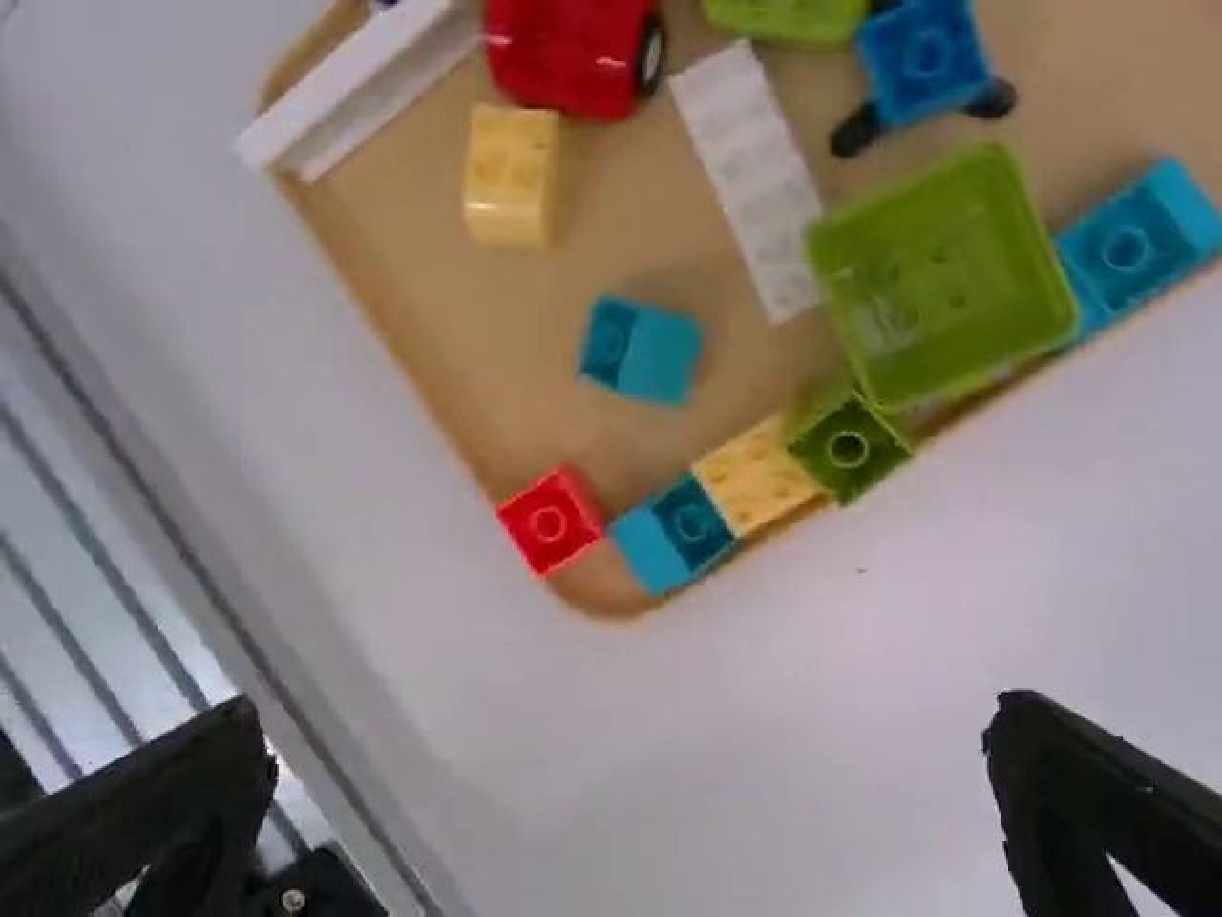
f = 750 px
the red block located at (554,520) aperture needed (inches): 1.4
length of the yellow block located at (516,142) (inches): 1.9
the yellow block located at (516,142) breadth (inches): 1.3
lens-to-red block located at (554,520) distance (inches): 11.3
